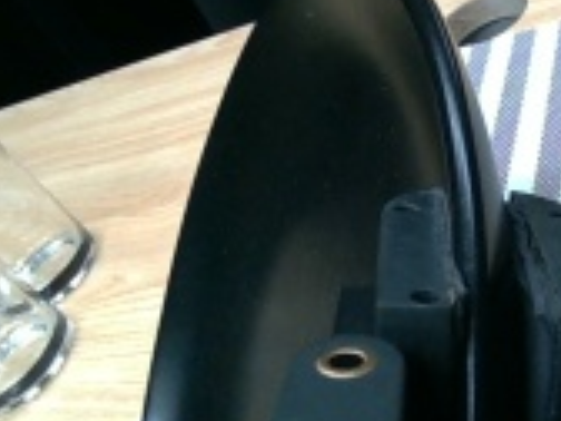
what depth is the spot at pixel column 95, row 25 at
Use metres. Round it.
1.60 metres
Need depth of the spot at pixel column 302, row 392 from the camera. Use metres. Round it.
0.07 metres
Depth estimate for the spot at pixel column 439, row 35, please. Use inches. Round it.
4 inches
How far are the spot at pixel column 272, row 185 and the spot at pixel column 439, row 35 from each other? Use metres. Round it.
0.13 metres
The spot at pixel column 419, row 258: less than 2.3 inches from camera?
No
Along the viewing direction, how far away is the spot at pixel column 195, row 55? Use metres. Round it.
0.55 metres
